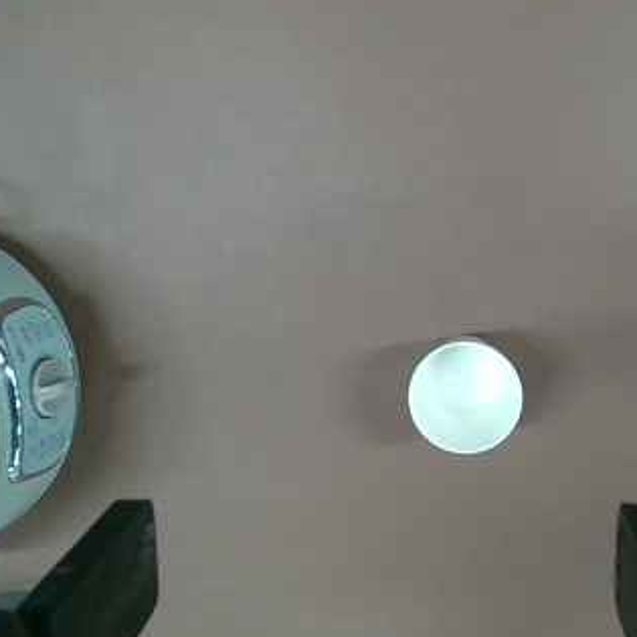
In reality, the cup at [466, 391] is eight centimetres wide.
